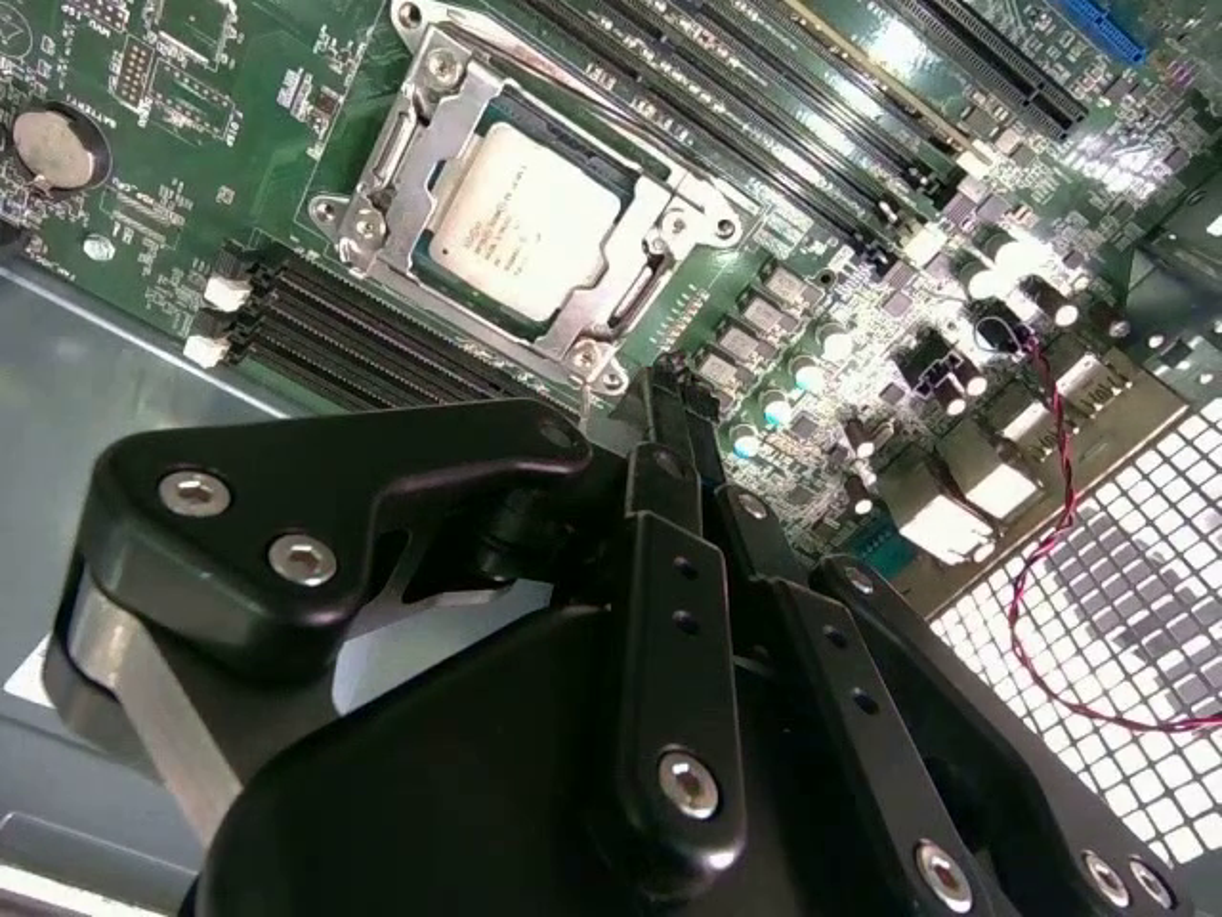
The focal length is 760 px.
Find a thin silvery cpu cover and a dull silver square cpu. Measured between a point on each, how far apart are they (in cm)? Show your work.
Thin silvery cpu cover: at (401, 153), depth ≈ 19.2 cm
Dull silver square cpu: at (520, 205), depth ≈ 19.6 cm
Gap across the image ≈ 3.2 cm
Depth gap = 19.6 - 19.2 = 0.4 cm
Total distance = √(gap across the image² + depth gap²) = √(3.2² + 0.4²) = 3.2 cm
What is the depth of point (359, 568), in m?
0.07
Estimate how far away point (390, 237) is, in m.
0.20
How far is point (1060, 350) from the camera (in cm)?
21.2
